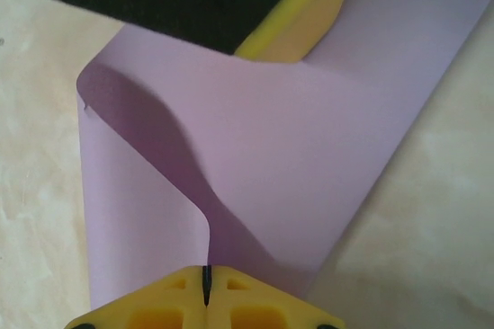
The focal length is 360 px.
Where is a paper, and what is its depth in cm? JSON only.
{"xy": [266, 151], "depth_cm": 10.1}
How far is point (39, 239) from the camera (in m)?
0.13
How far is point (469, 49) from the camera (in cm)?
8.7
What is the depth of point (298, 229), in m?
0.10
